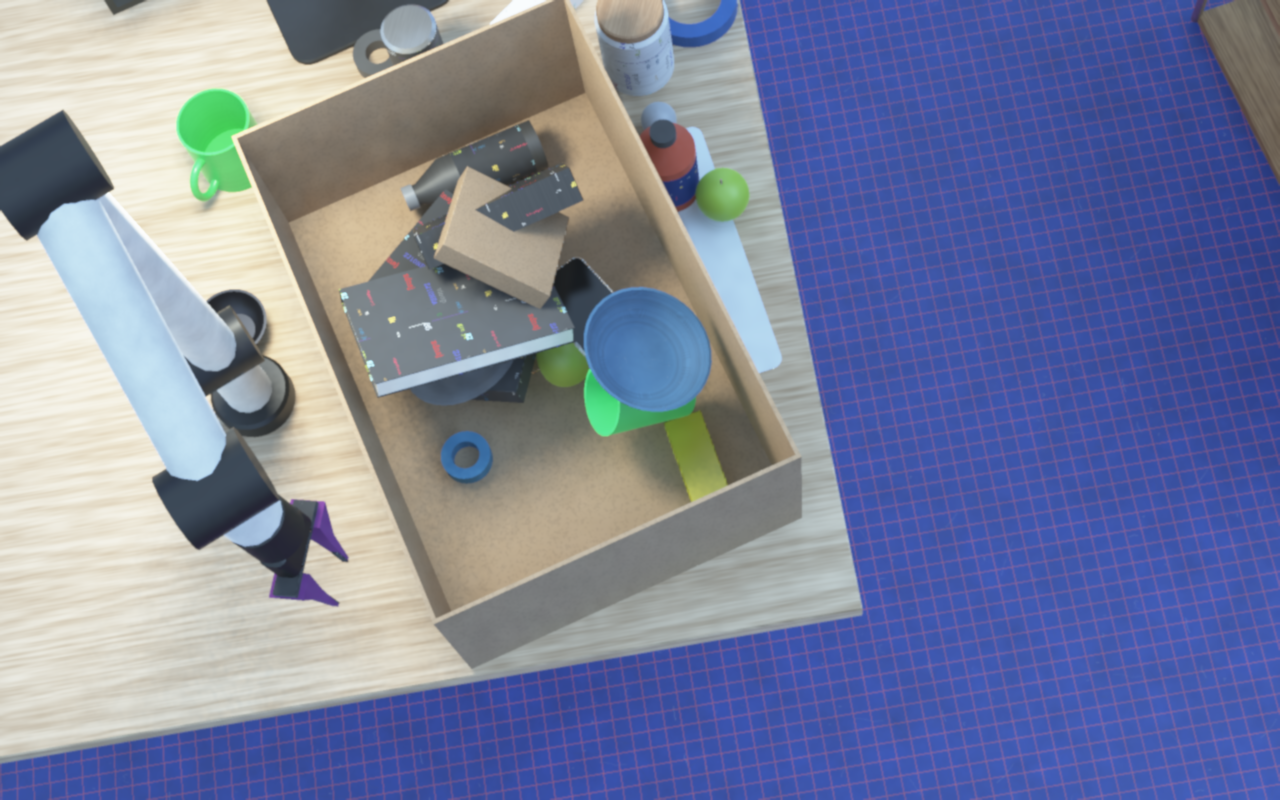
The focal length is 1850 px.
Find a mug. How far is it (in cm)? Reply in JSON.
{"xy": [213, 134], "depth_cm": 226.5}
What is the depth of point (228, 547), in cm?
209.6
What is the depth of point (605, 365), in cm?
197.1
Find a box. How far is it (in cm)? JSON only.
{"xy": [499, 246], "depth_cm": 200.0}
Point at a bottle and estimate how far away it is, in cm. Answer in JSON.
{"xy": [673, 160], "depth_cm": 208.9}
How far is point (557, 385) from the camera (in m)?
2.094
